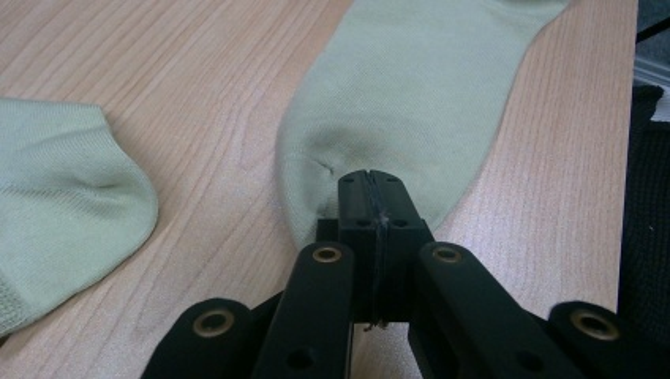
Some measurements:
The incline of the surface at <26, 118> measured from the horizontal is 3°.
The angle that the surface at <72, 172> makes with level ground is 42°.
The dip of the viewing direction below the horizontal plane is 64°.
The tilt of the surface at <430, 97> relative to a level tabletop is 1°.
